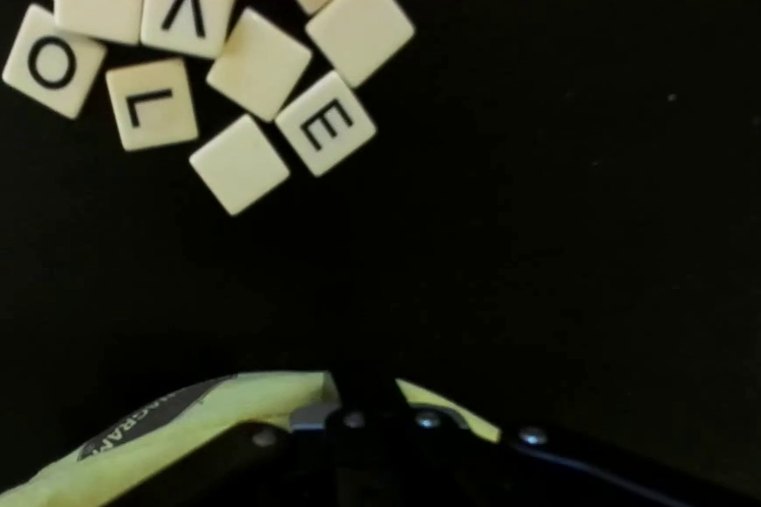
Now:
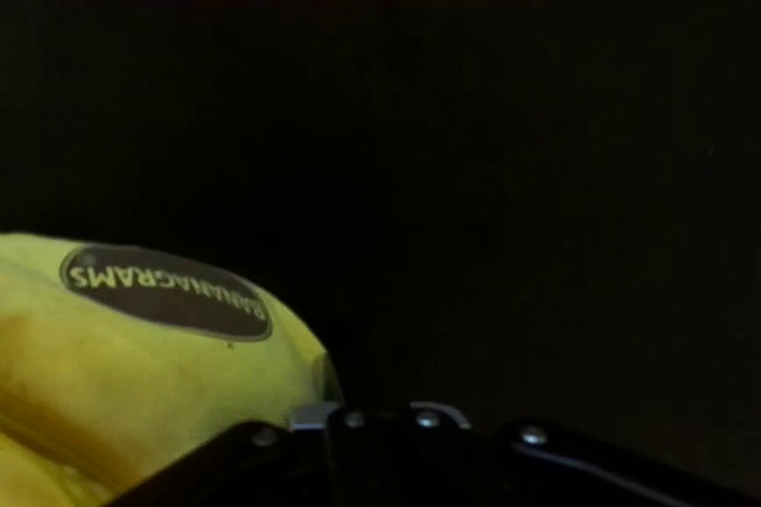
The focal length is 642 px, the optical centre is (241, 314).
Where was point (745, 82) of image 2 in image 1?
[651, 347]
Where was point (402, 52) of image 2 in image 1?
[382, 333]
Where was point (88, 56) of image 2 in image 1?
[140, 340]
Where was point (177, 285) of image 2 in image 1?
out of view
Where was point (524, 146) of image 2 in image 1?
[479, 391]
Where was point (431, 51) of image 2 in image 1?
[405, 332]
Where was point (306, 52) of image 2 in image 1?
[308, 334]
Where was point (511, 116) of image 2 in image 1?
[469, 372]
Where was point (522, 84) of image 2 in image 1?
[476, 352]
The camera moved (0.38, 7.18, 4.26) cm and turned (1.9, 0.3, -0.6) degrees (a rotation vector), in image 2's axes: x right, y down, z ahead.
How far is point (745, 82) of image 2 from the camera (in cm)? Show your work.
Match in image 1: (651, 347)
Lens distortion: small
Corrected for the turn = (651, 347) rotated by (-1.9, -0.3, 0.6) degrees = (647, 373)
Disparity in y = 373 − 82 = 291 px
Pixels from centre = 373 − 314 = 59 px
Depth = (focal length × move down − pixels from centre × move ahead) / disparity = (642 × 7.18 − 59 × 4.26) / 291 = (4609.56 − 251.34) / 291 = 4358.22 / 291 = 15.0 cm
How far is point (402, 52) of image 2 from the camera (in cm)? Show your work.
Match in image 1: (382, 333)
Lens distortion: small
Corrected for the turn = (382, 333) rotated by (-1.9, -0.3, 0.6) degrees = (378, 356)
Disparity in y = 356 − 52 = 304 px
Pixels from centre = 356 − 314 = 42 px
Depth = (focal length × move down − pixels from centre × move ahead) / disparity = (642 × 7.18 − 42 × 4.26) / 304 = (4609.56 − 178.92) / 304 = 4430.64 / 304 = 14.6 cm
